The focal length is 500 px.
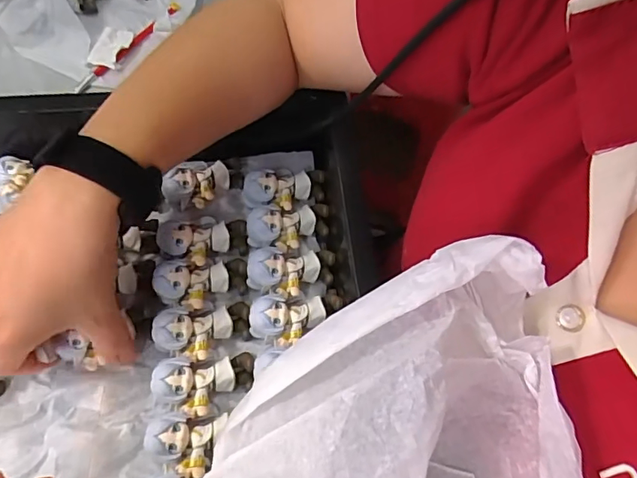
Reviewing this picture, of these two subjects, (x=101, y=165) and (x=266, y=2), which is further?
(x=266, y=2)

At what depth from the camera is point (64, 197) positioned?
0.808 ft

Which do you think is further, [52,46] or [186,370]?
[52,46]

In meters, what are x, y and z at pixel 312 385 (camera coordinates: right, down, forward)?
(-0.002, 0.064, 0.216)

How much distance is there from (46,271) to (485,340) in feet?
0.699

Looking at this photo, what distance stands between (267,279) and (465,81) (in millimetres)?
177

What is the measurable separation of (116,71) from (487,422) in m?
0.438

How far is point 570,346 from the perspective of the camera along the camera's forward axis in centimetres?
23.0

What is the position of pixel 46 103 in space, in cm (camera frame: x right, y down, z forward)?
(-19.4, -9.7, 35.4)

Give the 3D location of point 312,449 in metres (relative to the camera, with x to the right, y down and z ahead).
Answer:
(-0.002, 0.082, 0.192)

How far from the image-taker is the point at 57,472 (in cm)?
28.8

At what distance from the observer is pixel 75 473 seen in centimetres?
29.0

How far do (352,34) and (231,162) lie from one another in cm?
14.2

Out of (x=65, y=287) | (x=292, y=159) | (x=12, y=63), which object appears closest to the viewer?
(x=65, y=287)

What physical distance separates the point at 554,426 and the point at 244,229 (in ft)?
0.792

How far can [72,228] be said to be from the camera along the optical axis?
24.6 centimetres

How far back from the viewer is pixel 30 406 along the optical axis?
1.017 ft

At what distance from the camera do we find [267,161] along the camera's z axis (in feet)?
1.325

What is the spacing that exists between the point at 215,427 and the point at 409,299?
16.0cm

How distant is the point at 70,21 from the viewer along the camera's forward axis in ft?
1.564

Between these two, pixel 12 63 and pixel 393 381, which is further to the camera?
pixel 12 63

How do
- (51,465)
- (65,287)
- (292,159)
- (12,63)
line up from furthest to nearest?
(12,63) → (292,159) → (51,465) → (65,287)

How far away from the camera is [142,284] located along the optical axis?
355mm
